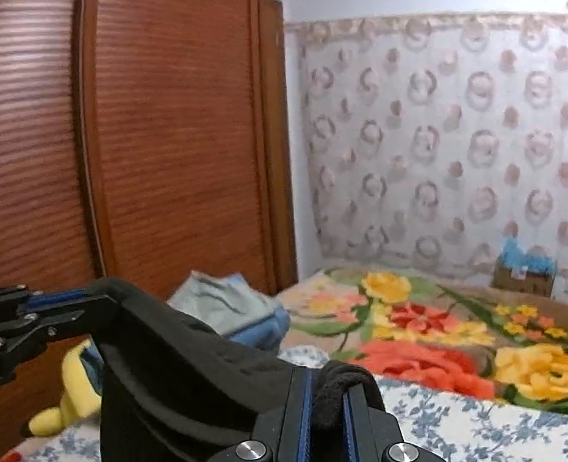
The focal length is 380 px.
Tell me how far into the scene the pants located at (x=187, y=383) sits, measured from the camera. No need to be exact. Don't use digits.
six inches
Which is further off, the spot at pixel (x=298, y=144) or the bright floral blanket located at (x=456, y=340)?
the spot at pixel (x=298, y=144)
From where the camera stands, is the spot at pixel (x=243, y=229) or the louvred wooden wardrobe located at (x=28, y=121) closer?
the louvred wooden wardrobe located at (x=28, y=121)
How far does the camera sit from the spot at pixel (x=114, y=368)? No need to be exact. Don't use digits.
seven inches
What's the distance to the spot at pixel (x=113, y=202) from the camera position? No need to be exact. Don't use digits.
thirty-seven inches
